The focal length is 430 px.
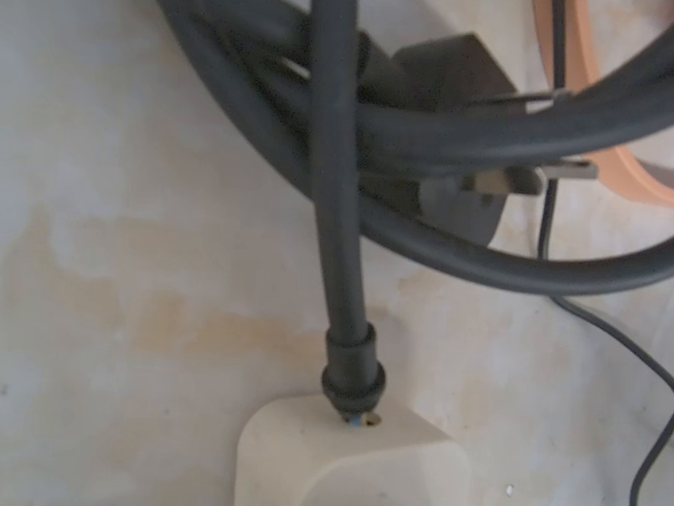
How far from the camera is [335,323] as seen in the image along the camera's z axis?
0.075 meters

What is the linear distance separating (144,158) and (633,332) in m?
0.173

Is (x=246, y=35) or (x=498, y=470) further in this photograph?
(x=498, y=470)

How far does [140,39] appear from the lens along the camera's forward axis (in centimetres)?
8.0

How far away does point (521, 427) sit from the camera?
0.142 metres

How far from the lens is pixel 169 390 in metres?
0.087

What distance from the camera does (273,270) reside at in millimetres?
96

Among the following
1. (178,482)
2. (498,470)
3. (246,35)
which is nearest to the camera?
(246,35)

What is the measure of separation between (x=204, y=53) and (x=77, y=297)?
0.152 feet

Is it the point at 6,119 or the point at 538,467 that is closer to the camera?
the point at 6,119

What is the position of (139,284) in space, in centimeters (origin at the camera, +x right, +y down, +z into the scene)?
(-3.9, 0.6, 8.3)

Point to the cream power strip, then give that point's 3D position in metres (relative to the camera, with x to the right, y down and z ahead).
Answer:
(342,503), at (0.001, 0.044, 0.076)

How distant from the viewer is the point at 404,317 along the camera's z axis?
0.375 feet

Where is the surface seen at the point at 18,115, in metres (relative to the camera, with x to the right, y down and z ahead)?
(-0.053, -0.021, 0.072)

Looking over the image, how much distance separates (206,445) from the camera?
0.300ft

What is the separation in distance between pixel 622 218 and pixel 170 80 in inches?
5.68

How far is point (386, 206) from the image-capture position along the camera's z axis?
0.075 metres

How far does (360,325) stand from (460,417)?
71mm
